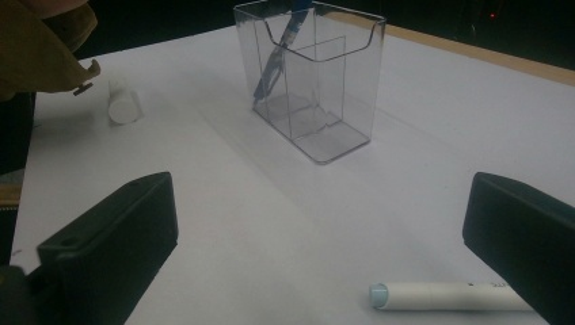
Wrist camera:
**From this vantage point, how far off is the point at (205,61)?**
about 18 inches

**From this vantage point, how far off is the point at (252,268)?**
about 7 inches

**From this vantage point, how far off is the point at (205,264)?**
about 7 inches

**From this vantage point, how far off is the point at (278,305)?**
about 6 inches

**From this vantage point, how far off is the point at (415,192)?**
about 8 inches

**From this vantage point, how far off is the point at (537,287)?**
about 3 inches

